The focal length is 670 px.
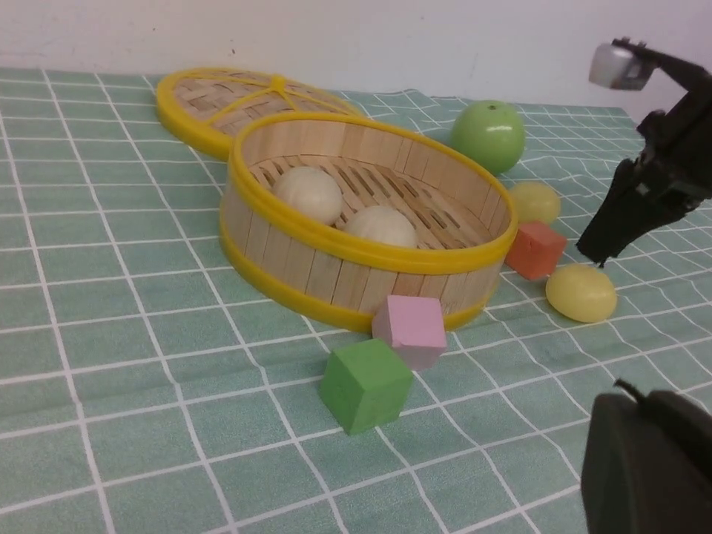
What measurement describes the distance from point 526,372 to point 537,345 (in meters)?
0.037

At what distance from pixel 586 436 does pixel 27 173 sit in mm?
429

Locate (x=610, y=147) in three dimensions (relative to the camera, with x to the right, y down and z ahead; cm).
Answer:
(35.6, -16.7, 93.3)

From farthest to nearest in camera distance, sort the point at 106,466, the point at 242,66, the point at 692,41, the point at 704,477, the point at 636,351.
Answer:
the point at 692,41 > the point at 242,66 > the point at 636,351 > the point at 106,466 > the point at 704,477

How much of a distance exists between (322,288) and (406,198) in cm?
17.2

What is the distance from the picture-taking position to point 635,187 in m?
0.459

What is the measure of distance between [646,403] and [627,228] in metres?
0.400

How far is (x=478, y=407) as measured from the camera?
40.5 cm

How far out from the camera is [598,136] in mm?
969

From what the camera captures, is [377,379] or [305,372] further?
[305,372]

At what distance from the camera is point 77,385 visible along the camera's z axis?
345mm

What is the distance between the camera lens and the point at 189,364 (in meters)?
0.377

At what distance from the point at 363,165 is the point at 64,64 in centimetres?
33.2

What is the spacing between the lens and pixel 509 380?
432 millimetres

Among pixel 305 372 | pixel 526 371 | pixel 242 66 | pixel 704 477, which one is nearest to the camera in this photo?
pixel 704 477

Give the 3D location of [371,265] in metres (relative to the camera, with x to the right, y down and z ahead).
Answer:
(0.009, -0.001, 0.413)

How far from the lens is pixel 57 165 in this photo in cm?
52.4

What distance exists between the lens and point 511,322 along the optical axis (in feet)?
1.602

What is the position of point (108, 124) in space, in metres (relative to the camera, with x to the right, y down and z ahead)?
(-0.219, -0.126, 0.605)

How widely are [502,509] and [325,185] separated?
24.7 cm

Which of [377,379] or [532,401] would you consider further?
[532,401]

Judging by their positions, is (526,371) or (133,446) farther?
(526,371)

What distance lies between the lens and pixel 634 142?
0.994 meters
